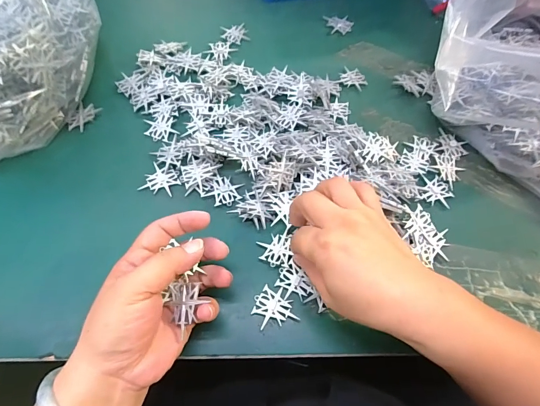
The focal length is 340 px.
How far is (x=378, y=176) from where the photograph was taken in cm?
32.6

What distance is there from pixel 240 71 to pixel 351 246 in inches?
10.59

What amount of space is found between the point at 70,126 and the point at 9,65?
86 millimetres

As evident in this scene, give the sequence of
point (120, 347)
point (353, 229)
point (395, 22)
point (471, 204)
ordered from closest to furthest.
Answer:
1. point (120, 347)
2. point (353, 229)
3. point (471, 204)
4. point (395, 22)

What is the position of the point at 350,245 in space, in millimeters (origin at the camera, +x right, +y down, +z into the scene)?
(54, 28, 227)

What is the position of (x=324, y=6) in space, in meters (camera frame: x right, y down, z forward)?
(0.075, -0.268, 0.463)

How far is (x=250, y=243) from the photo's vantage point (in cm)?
31.4

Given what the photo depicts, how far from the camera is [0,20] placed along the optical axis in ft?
0.938

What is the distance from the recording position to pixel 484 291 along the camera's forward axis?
30.6 centimetres

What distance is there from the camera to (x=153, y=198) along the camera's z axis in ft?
1.091

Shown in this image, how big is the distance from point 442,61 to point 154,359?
0.327m

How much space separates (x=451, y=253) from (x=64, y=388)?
0.324 meters

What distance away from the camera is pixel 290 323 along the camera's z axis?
0.289 metres

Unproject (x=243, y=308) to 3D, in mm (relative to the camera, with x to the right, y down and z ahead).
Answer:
(-22, 90, 291)

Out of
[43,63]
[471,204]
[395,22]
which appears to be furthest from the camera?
[395,22]

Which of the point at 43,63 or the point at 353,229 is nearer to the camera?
the point at 353,229

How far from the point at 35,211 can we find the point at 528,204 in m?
0.486

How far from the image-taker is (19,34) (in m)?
0.287

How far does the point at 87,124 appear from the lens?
0.364m

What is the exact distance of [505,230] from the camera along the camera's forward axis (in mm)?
332

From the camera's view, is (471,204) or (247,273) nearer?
(247,273)

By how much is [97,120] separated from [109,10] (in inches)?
12.92

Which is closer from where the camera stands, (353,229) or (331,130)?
(353,229)
